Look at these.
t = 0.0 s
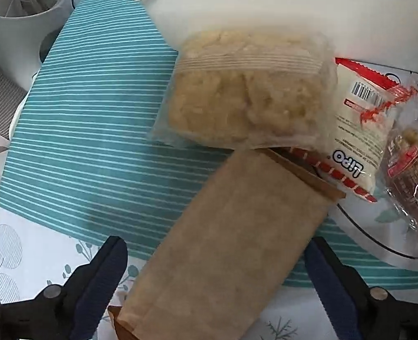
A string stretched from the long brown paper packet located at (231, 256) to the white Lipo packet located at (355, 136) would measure 8.2 cm.
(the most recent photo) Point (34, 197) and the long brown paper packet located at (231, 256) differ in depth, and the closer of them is the long brown paper packet located at (231, 256).
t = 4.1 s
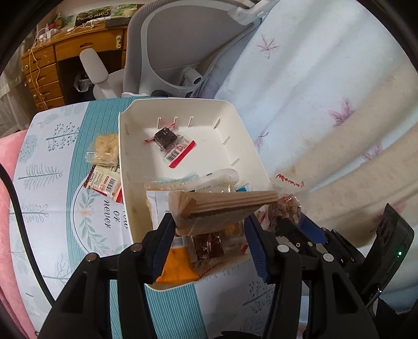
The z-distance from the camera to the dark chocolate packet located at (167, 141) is 32.5 cm.
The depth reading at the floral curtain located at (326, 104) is 19.5 cm.
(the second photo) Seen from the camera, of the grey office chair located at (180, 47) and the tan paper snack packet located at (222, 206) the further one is the grey office chair.
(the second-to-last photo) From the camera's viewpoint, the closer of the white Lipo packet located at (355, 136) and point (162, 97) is the white Lipo packet located at (355, 136).
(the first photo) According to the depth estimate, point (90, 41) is 16.3 cm from the camera.
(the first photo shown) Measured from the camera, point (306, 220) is 9.7 cm away.
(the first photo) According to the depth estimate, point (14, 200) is 13.5 cm from the camera.
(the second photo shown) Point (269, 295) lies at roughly 27.0 cm from the camera.
